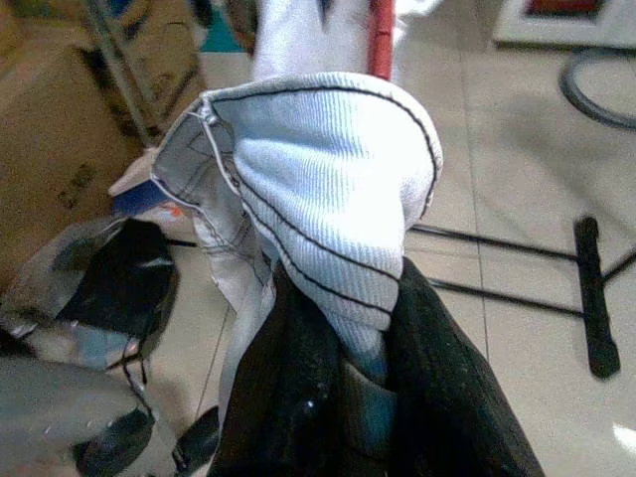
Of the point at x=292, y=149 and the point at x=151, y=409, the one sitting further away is the point at x=151, y=409.
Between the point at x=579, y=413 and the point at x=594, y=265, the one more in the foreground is the point at x=579, y=413.
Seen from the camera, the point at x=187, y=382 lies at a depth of eight hundred eight millimetres.
